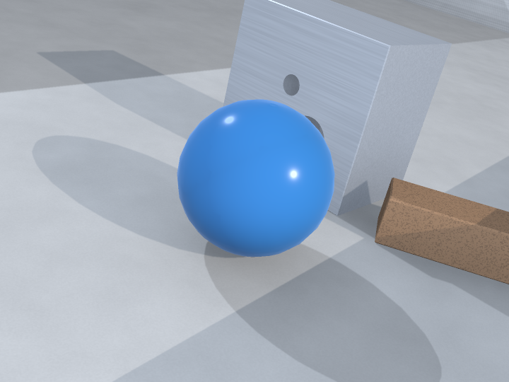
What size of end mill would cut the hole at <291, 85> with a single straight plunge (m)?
0.011
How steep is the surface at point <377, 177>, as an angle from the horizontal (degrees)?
90
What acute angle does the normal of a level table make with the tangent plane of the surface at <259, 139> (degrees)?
53
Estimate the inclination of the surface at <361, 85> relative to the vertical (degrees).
0
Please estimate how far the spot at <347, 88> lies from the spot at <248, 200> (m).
0.103
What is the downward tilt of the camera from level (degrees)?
26
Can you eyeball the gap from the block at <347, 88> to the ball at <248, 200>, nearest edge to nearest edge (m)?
0.035
